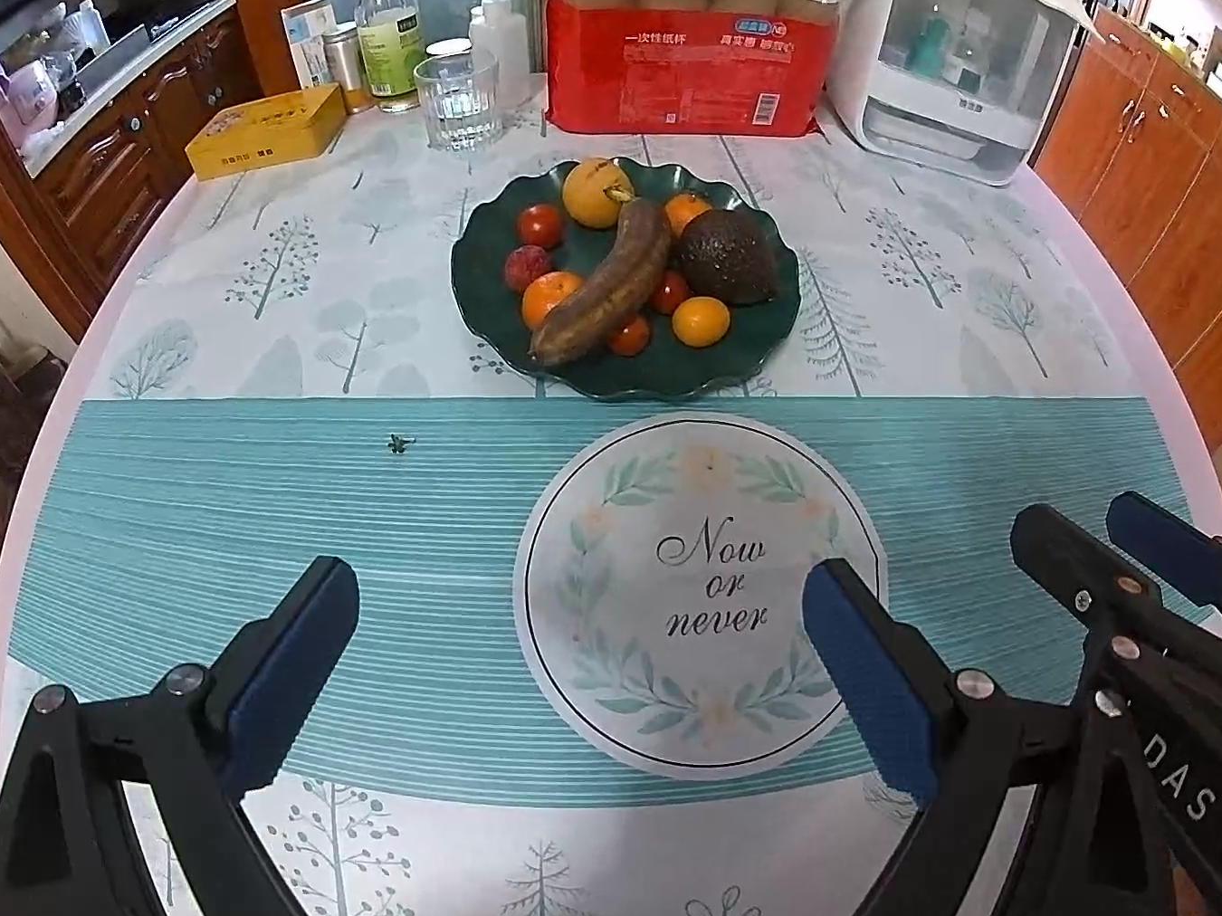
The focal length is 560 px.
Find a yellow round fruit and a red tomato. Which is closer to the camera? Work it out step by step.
Yellow round fruit: pixel (701, 320), depth ~ 33.2 cm
Red tomato: pixel (539, 226), depth ~ 38.7 cm
Depths: 33.2 < 38.7
Closer to the camera: yellow round fruit
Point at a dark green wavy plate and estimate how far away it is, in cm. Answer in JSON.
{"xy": [670, 369], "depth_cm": 33.4}
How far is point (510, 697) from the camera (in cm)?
24.1
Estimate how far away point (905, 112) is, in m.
0.458
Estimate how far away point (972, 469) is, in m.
0.301
